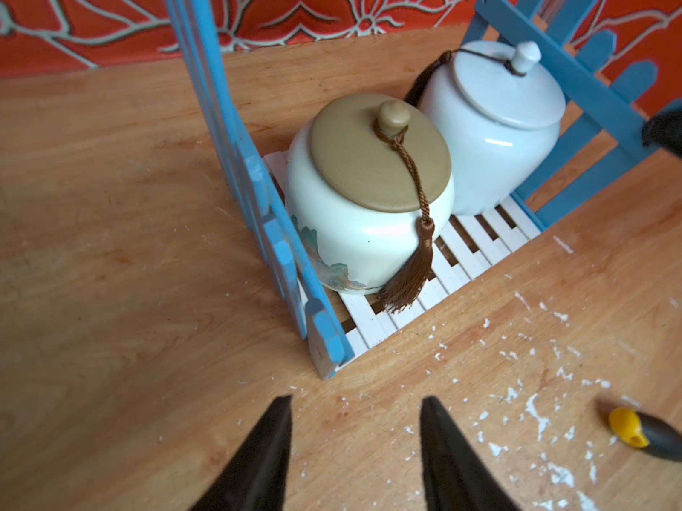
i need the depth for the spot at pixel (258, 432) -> 80 mm.
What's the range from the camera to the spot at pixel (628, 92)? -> 222 mm.
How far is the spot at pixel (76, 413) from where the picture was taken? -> 209 mm.
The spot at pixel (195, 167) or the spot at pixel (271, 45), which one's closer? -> The spot at pixel (195, 167).
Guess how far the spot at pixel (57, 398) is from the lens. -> 211 mm.
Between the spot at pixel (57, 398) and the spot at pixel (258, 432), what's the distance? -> 224 mm.
